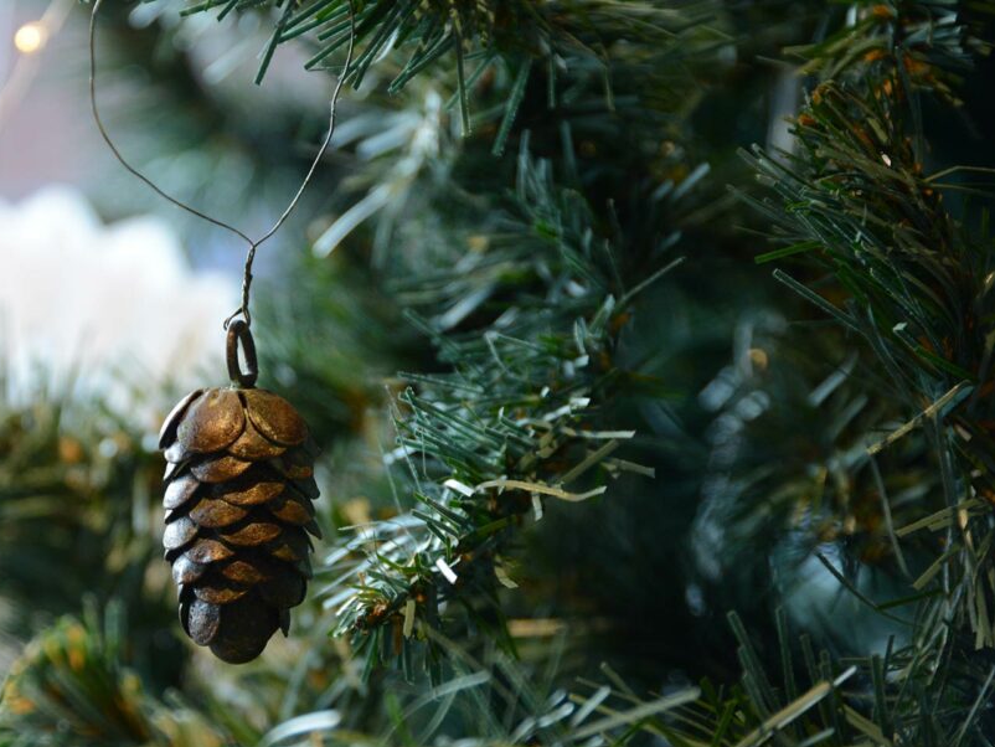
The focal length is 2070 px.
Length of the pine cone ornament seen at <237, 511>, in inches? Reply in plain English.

close to 2.0 inches

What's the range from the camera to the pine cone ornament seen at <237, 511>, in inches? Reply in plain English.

That's 12.3 inches.

